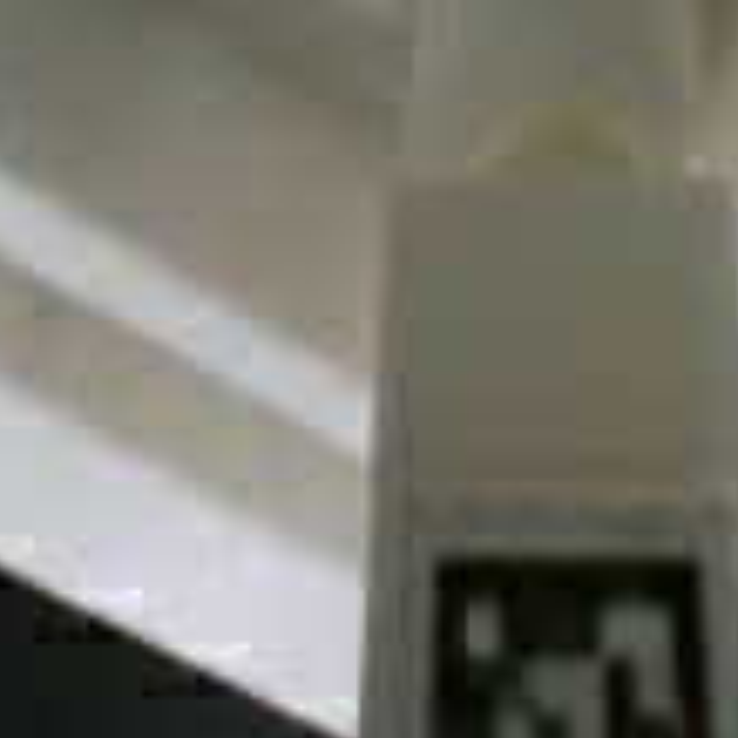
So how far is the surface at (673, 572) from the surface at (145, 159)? Around 0.073 metres.
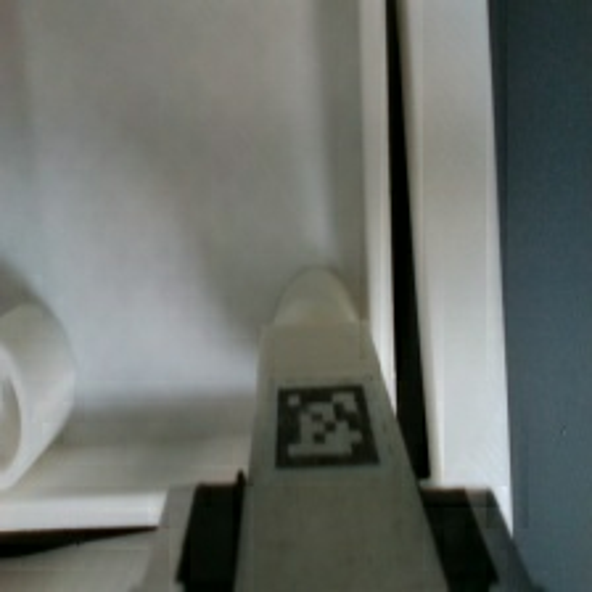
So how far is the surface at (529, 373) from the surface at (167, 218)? Around 0.133 metres.
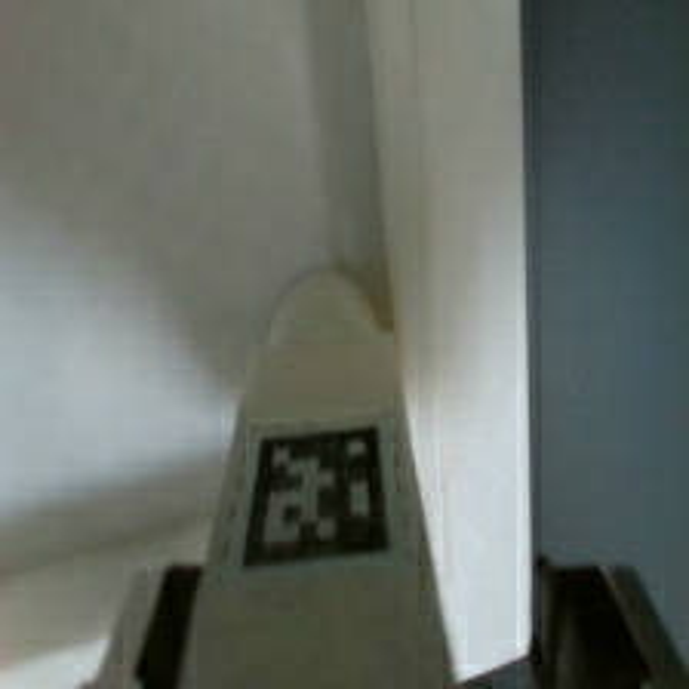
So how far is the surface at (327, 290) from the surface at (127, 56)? Around 0.055 metres.
